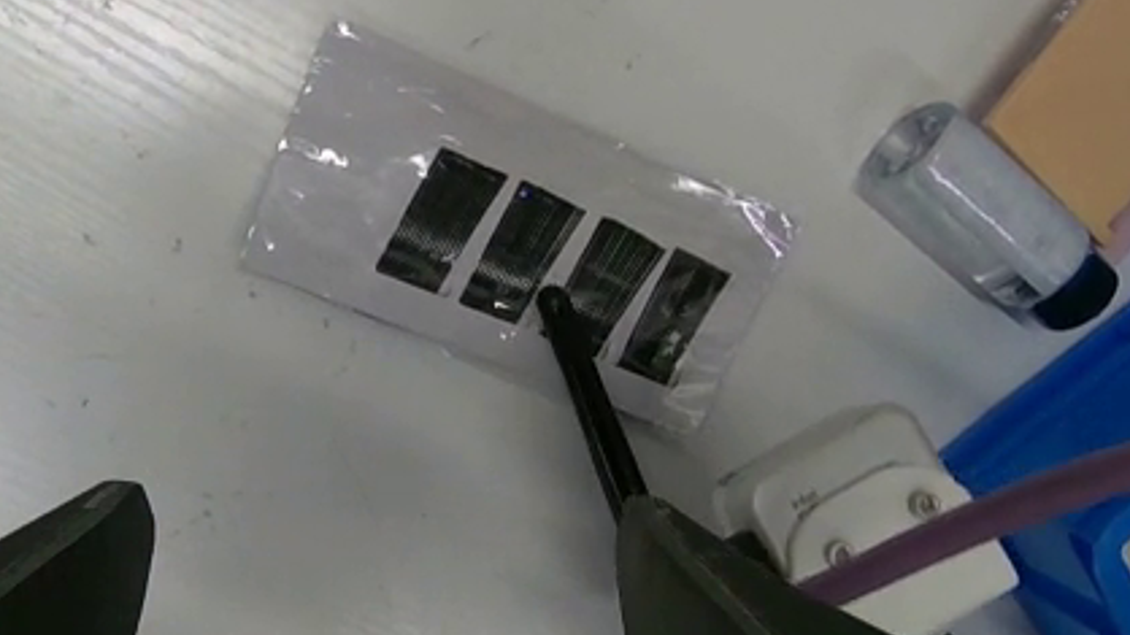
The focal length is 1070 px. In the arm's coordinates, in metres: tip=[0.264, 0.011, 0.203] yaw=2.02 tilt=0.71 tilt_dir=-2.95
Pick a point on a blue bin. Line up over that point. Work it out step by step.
Blue bin: pixel (1112, 571)
Going straight down, the gripper lands at: (273, 324)
Gap right in the image ≈ 0.243 m
Gap up in the image ≈ -0.068 m
Image right, in the arm's axes = (cos(yaw), sin(yaw)) = (cos(2.02), sin(2.02)) = (-0.434, 0.901)
Image up, in the arm's axes = (-sin(yaw), cos(yaw)) = (-0.901, -0.434)
Move = gap right × image right + gap up × image up = 0.243 × (-0.434, 0.901) + (-0.068) × (-0.901, -0.434) = (-0.044, 0.248) m
Target = tip + move = (0.264, 0.011) + (-0.044, 0.248) = (0.220, 0.259) m
Distance to move = √((-0.044)² + 0.248²) = 0.252 m
Lined up before moving (within 0.02 m)? 0.252 ≥ 0.02, so no
